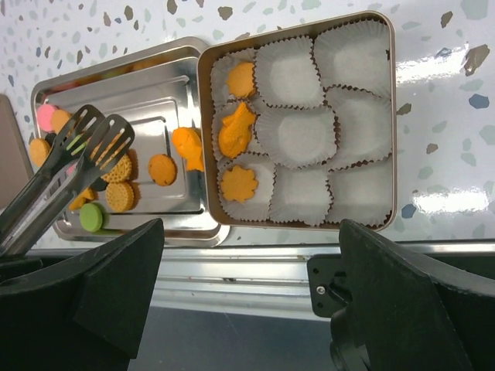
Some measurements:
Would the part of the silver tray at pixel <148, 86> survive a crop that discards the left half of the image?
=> no
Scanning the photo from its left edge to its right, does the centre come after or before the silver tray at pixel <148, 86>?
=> after
